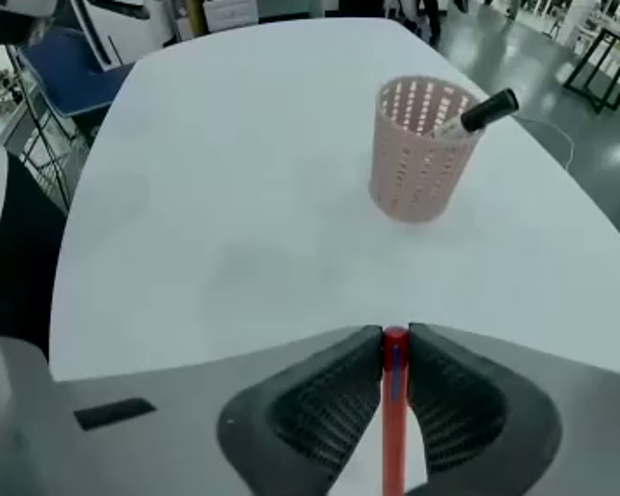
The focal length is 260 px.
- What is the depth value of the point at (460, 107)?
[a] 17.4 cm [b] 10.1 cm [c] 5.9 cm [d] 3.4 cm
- [a] 17.4 cm
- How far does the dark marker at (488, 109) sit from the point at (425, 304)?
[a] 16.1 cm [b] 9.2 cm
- [a] 16.1 cm
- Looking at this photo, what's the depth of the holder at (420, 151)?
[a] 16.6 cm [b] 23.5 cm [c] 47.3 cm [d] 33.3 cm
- [a] 16.6 cm
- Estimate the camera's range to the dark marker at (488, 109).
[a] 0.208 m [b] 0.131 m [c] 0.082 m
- [b] 0.131 m
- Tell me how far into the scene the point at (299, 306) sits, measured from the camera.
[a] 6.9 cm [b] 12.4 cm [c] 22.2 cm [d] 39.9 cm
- [c] 22.2 cm
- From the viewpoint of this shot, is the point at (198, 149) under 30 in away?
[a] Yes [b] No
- [a] Yes
